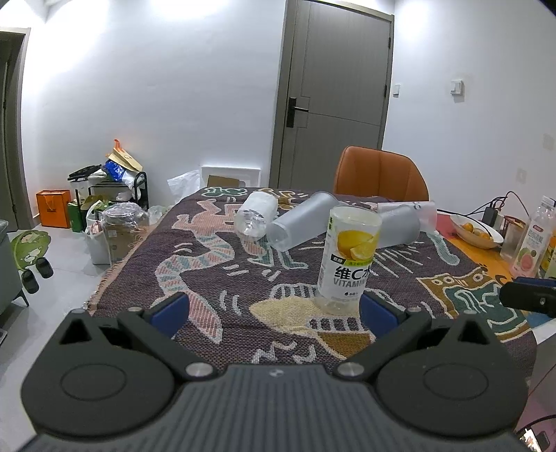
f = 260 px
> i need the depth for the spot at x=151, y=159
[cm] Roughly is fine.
Close to 182 centimetres.
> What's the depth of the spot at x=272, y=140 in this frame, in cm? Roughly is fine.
Looks like 184 centimetres.
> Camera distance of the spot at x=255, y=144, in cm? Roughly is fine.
It's 184 centimetres away.
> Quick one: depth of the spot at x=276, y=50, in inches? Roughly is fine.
About 61 inches.
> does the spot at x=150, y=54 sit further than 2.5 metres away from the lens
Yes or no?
no
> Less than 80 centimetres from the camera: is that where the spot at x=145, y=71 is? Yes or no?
no
